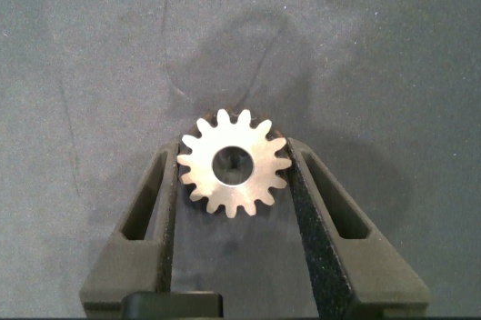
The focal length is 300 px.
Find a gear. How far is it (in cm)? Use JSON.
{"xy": [233, 137], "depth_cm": 11.3}
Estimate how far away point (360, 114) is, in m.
0.120
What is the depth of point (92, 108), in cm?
13.5
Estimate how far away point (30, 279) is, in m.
0.172
